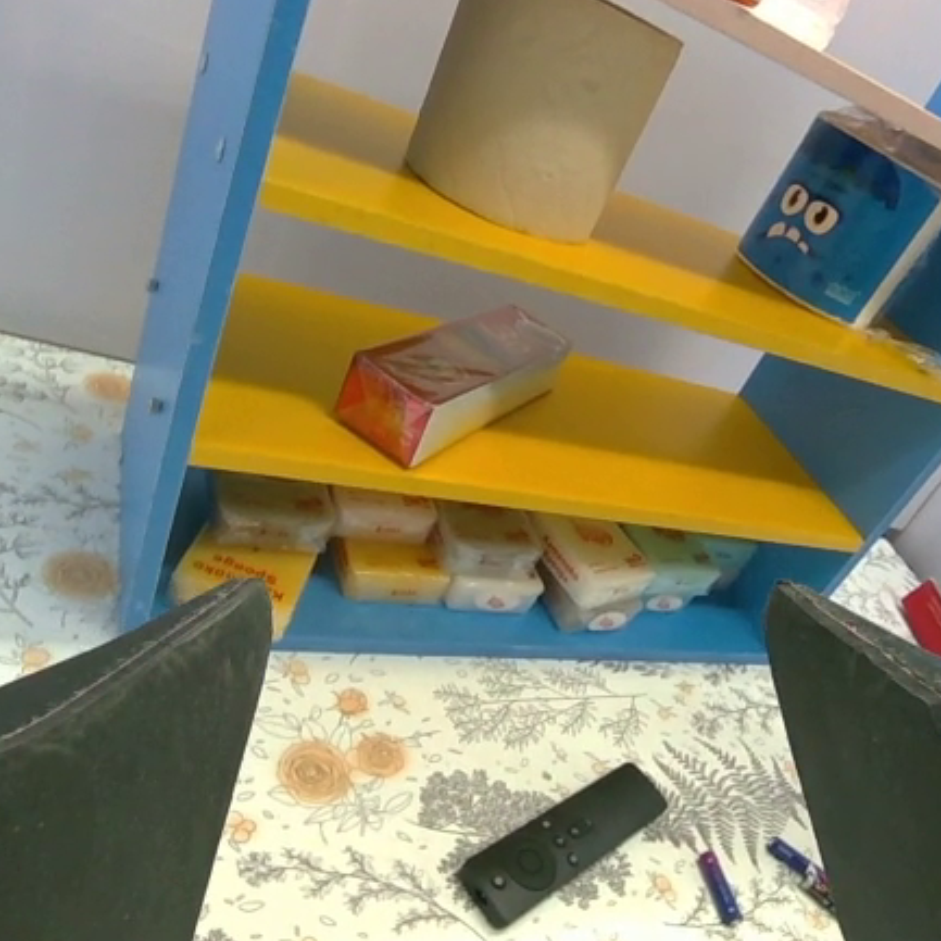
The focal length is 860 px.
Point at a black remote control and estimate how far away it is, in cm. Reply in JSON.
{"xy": [566, 839], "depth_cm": 47.7}
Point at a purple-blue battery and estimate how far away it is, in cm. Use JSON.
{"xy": [709, 866], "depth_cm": 51.5}
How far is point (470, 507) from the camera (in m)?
0.583
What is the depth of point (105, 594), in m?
0.491
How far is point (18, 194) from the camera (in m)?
0.599
